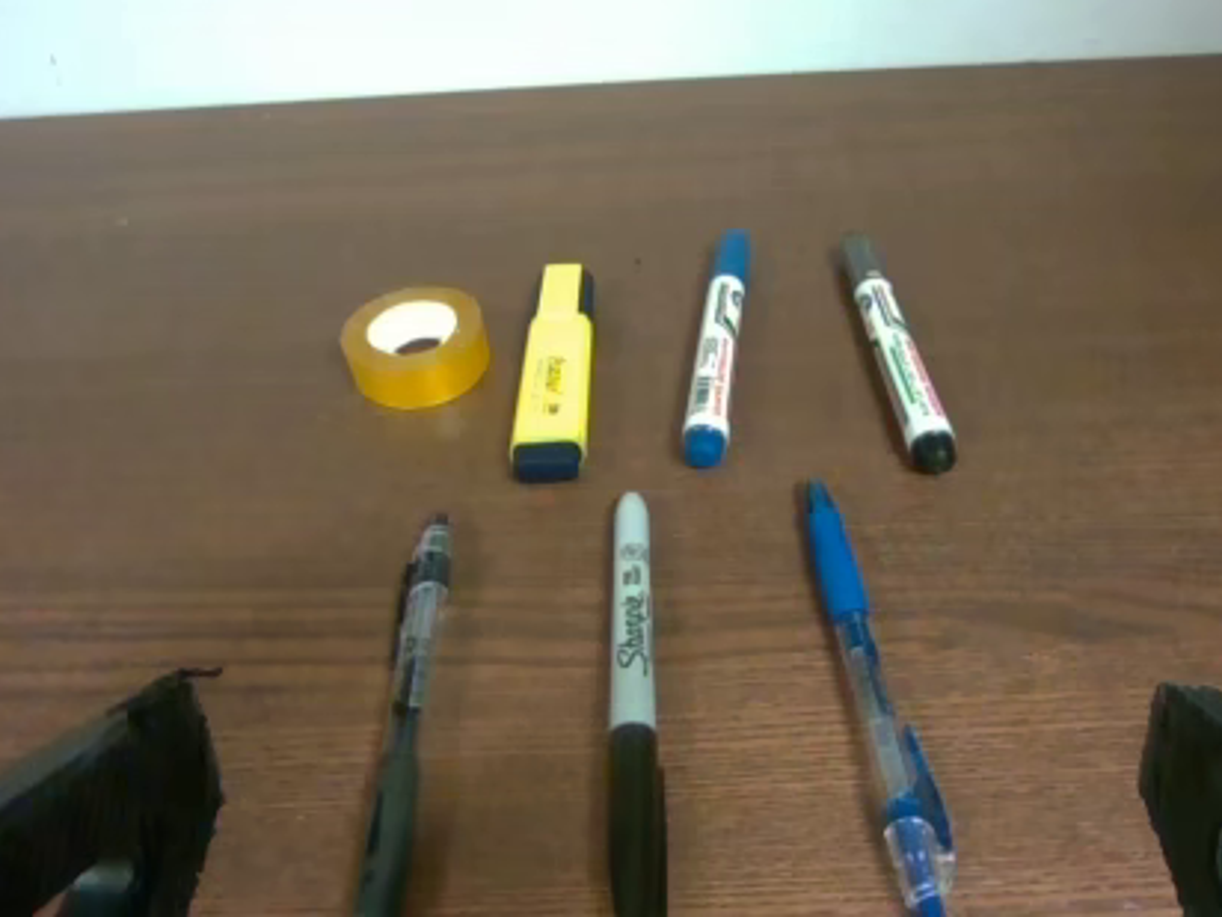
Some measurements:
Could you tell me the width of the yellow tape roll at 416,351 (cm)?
~5.2 centimetres.
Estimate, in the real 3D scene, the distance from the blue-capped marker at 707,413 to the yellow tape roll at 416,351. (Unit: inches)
~4.9 inches.
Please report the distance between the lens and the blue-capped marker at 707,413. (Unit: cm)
~33.6 centimetres.
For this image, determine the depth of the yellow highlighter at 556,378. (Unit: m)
~0.355 metres.
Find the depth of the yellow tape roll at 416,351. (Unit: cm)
~38.2 centimetres.
